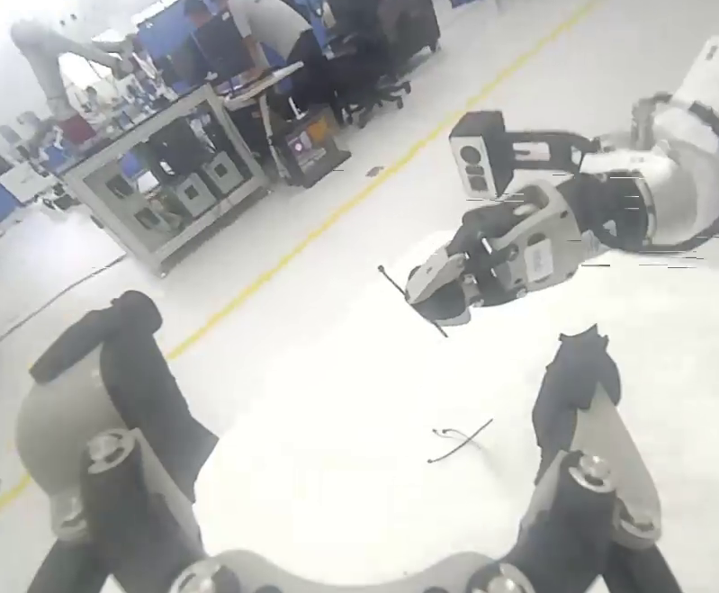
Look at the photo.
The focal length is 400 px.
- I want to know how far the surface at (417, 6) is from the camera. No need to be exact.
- 14 feet
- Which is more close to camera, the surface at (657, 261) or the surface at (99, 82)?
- the surface at (657, 261)
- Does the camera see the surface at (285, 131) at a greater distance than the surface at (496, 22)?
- no
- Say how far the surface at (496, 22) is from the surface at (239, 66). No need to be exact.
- 9 feet
